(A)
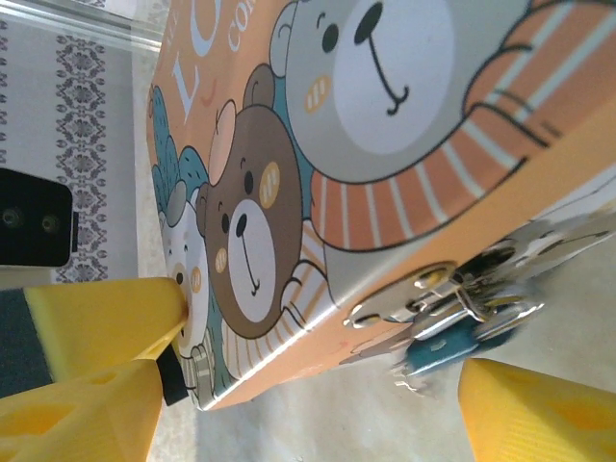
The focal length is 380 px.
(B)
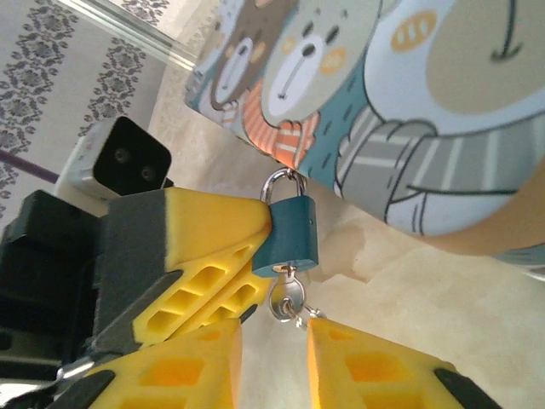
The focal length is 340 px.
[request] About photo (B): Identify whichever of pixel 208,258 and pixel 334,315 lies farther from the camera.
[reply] pixel 334,315
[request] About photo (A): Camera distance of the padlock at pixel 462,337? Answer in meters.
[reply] 0.090
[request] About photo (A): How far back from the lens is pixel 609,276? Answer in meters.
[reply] 0.087
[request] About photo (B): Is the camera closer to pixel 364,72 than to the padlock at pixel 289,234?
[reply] yes
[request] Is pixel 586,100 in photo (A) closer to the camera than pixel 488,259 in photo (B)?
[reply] yes
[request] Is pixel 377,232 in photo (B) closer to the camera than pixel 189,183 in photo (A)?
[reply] no
